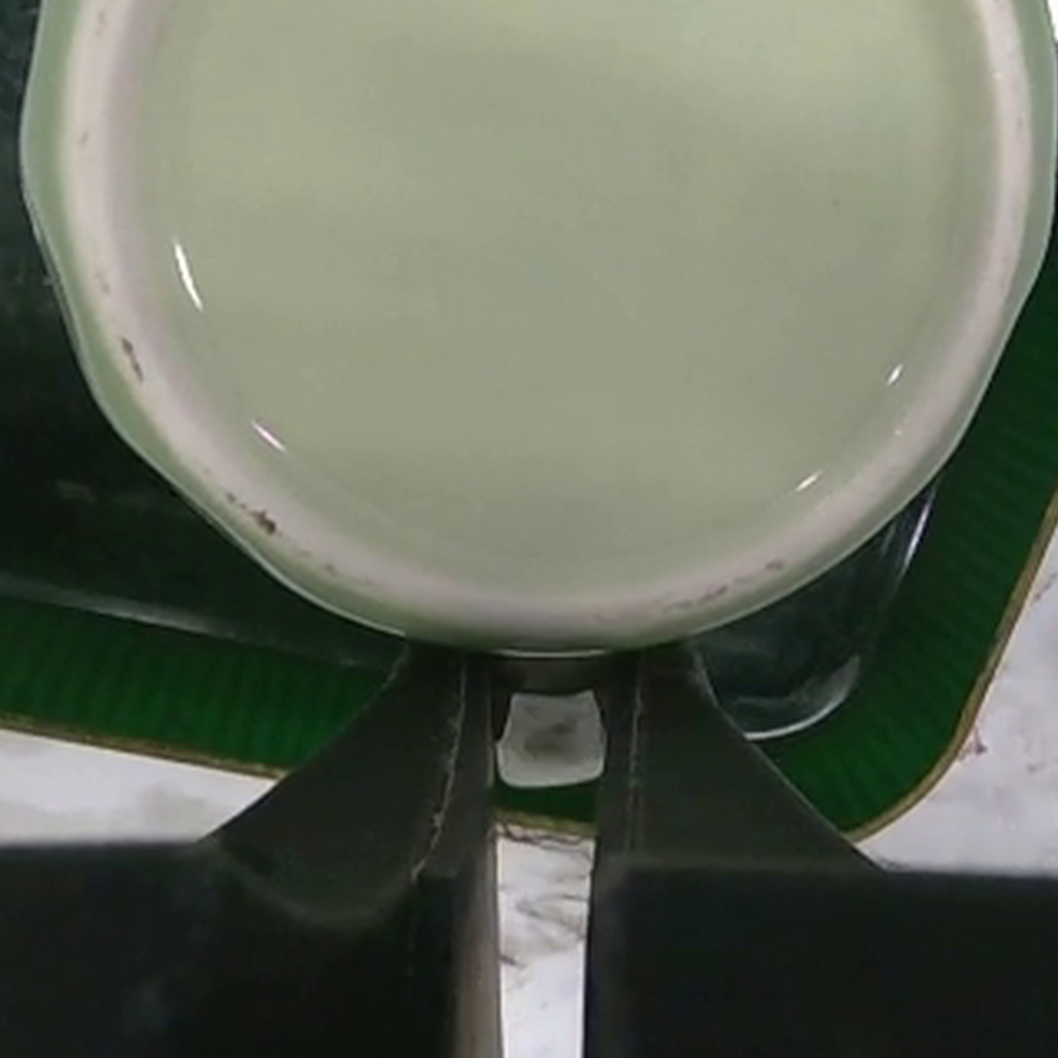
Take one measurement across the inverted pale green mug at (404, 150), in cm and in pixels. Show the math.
Actual size ~ 7.8 cm
Edges: (21, 150), (1056, 150)
Size in the image = 1056 - 21 = 1035 px
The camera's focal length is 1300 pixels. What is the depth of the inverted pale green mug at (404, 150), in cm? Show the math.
Depth = focal length * actual size / size in the image = 1300 * 7.8 / 1035 = 9.8 cm
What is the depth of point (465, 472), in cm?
10.3
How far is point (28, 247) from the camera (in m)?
0.181
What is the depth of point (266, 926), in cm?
4.0
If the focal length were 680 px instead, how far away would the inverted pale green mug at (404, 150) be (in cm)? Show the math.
Depth = focal length * actual size / size in the image = 680 * 7.8 / 1035 = 5.1 cm
